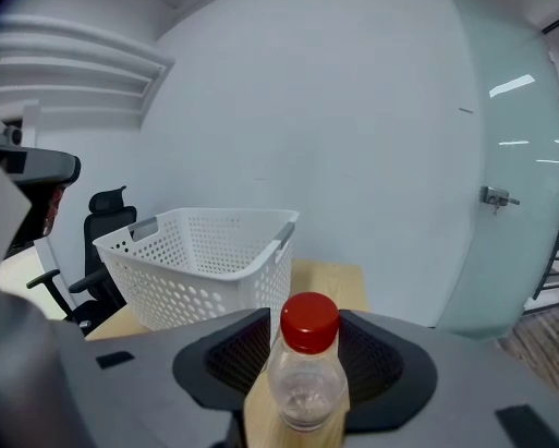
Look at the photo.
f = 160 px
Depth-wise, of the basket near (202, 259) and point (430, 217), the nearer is the basket near (202, 259).
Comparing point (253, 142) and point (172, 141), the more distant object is point (172, 141).
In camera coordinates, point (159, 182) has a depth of 1.23 meters.
